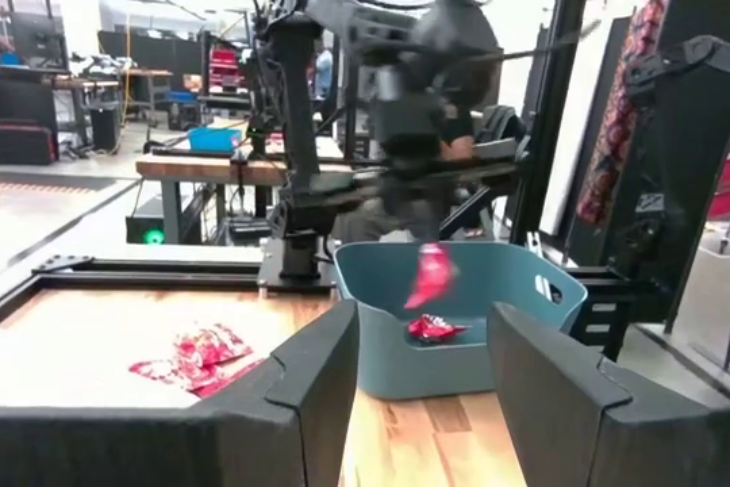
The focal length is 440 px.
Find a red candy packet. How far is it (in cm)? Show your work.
Pixel: (429, 329)
Opposite edges: (410, 322), (454, 338)
Apparent size = sqrt((454 - 410)^2 + (338 - 322)^2) = 47 px
Actual size: about 6.2 cm
Distance from the camera = focal length * actual size / apparent size = 440 * 6.2 / 47 = 58.0 cm
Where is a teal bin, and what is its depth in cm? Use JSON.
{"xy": [407, 369], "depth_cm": 44.2}
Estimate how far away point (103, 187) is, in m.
4.131
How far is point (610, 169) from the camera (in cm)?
262.2
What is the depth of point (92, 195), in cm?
387.4
